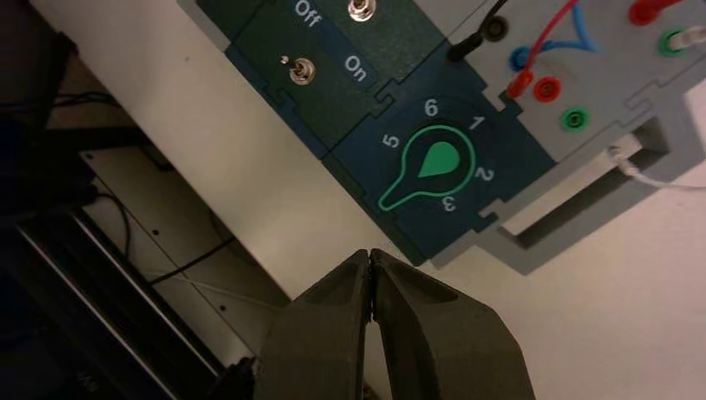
**The knob near (430,164) — depth in metres? Round it.**
0.21 metres.

**depth from camera for the point at (495,118)
In metres, please. Round it.**
0.21 metres.

**So how far away from us is the point at (141,236) in this picture in metres? Round it.**
0.49 metres.

